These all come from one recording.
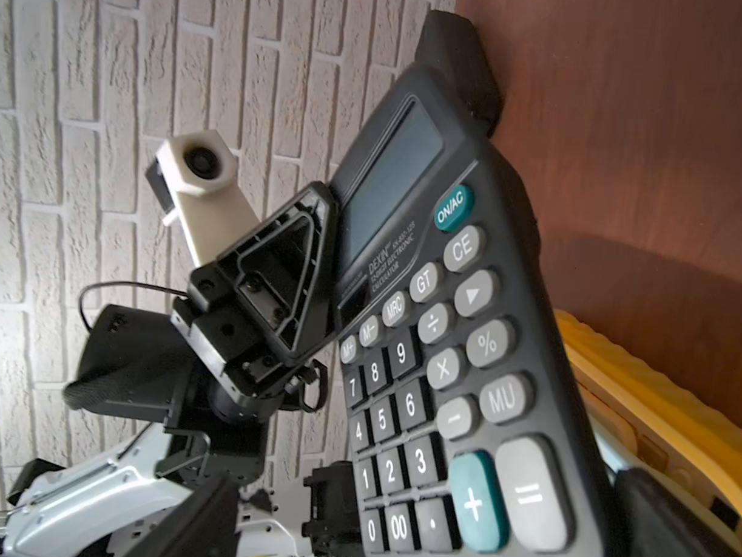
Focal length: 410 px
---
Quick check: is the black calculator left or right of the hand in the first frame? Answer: right
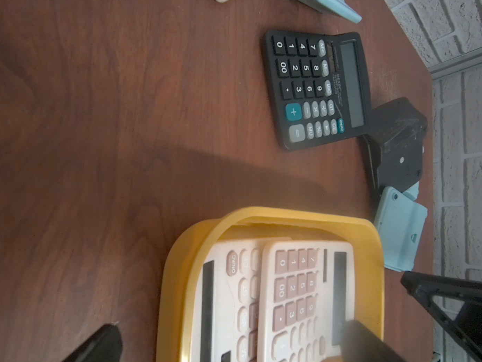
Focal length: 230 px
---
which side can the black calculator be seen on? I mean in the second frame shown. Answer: right
